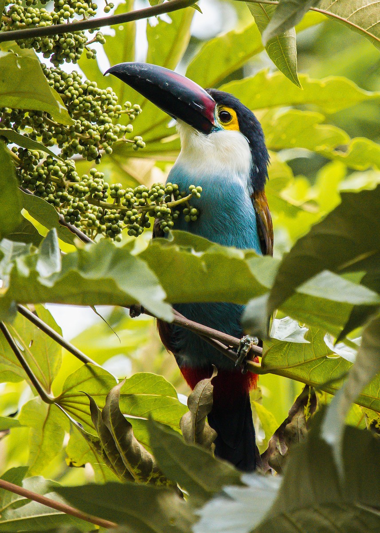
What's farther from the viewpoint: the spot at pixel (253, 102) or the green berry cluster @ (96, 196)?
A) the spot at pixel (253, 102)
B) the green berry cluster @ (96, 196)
A
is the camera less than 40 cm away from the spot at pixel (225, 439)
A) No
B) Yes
A
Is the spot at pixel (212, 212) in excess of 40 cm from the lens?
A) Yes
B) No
A
